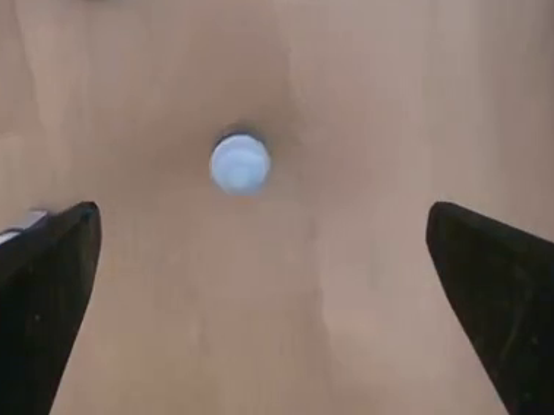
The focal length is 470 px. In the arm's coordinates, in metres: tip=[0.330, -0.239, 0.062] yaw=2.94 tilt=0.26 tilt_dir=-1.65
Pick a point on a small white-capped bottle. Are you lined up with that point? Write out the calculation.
Small white-capped bottle: at (238, 164)
Where the gripper would land: (250, 202)
Offset right in the picture ≈ -0.003 m
Offset up in the picture ≈ 0.012 m
Picture right, in the arm's axes = (cos(yaw), sin(yaw)) = (cos(2.94), sin(2.94)) = (-0.980, 0.200)
Picture up, in the arm's axes = (-sin(yaw), cos(yaw)) = (-0.200, -0.980)
Move = offset right · picture right + offset up · picture up = -0.003 · (-0.980, 0.200) + 0.012 · (-0.200, -0.980) = (0.001, -0.012) m
New position = tip + move = (0.330, -0.239) + (0.001, -0.012) = (0.331, -0.251) m
Length of the move = √(0.001² + (-0.012)²) = 0.012 m
Lined up (within 0.02 m)? 0.012 < 0.02, so yes
